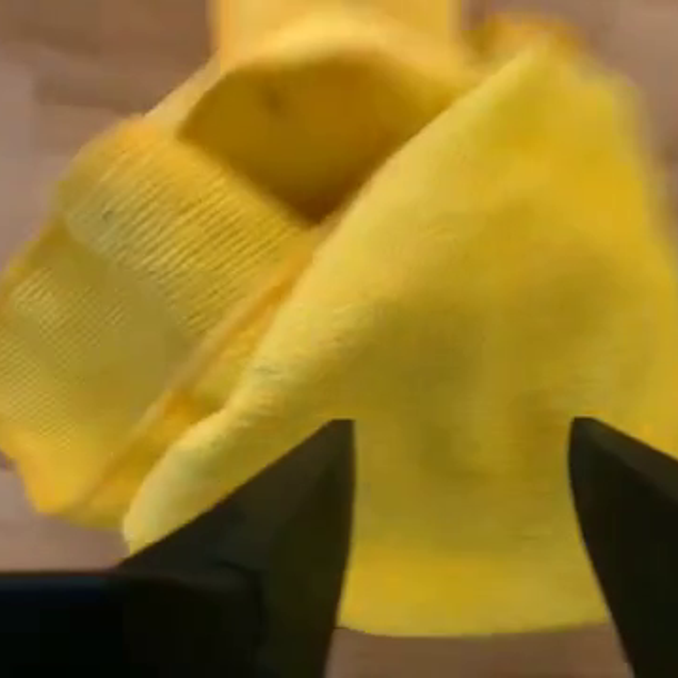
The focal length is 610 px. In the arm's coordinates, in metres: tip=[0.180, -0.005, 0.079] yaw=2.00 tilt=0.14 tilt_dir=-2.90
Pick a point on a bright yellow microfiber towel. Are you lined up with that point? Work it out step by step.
Bright yellow microfiber towel: at (435, 292)
Going straight down, the gripper lands at: (438, 332)
Offset right in the image ~ -0.005 m
Offset up in the image ~ 0.024 m
Image right, in the arm's axes = (cos(yaw), sin(yaw)) = (cos(2.00), sin(2.00)) = (-0.416, 0.909)
Image up, in the arm's axes = (-sin(yaw), cos(yaw)) = (-0.909, -0.416)
Move = offset right * image right + offset up * image up = -0.005 * (-0.416, 0.909) + 0.024 * (-0.909, -0.416) = (-0.020, -0.015) m
New position = tip + move = (0.180, -0.005) + (-0.020, -0.015) = (0.160, -0.020) m
Length of the move = sqrt((-0.020)**2 + (-0.015)**2) = 0.025 m
Lined up (within 0.02 m)? 0.025 >= 0.02, so no
